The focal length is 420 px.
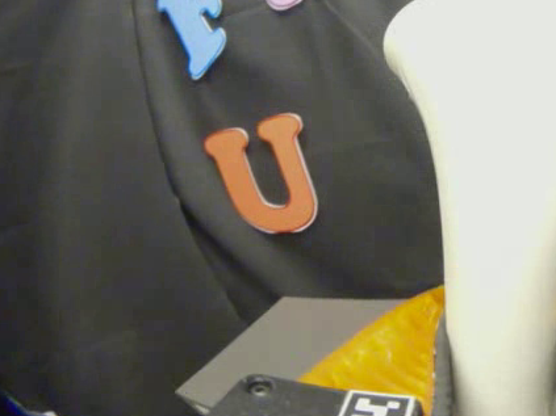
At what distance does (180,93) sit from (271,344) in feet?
2.320

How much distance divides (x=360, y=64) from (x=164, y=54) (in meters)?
0.552

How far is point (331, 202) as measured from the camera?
0.895 meters

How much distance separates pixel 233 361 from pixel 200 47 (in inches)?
29.57

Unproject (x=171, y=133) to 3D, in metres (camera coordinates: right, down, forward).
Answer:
(-0.291, -0.190, 1.066)

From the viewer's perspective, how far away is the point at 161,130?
1083mm

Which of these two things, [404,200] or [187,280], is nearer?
[404,200]

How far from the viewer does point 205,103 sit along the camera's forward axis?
3.211 feet

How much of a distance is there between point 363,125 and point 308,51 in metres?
0.205

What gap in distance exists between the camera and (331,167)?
2.832ft

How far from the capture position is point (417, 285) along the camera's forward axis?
875mm

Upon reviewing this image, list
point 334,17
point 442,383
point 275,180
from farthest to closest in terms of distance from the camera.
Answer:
1. point 275,180
2. point 334,17
3. point 442,383

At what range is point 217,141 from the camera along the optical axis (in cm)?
99.5

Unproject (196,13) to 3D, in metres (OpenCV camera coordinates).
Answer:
(-0.247, -0.484, 0.920)

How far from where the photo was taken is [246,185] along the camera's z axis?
99.6 centimetres

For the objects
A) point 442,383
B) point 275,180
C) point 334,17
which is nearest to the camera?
point 442,383

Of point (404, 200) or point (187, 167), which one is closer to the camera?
point (404, 200)

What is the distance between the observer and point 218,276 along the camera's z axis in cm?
116.7

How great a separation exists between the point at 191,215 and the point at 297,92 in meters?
0.496

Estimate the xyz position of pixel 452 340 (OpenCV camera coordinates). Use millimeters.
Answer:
(43, 44, 107)

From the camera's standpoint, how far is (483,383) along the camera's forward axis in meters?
0.095

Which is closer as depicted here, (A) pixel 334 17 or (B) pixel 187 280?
(A) pixel 334 17

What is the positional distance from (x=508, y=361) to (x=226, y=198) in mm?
969
